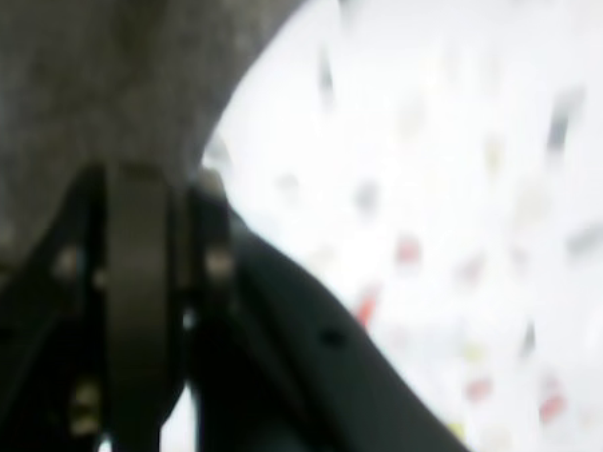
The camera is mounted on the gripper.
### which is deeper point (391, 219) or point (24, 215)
point (391, 219)

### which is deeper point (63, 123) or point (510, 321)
point (510, 321)

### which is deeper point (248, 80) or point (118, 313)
point (248, 80)

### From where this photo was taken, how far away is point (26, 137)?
12.1 cm

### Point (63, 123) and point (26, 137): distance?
0.7 cm

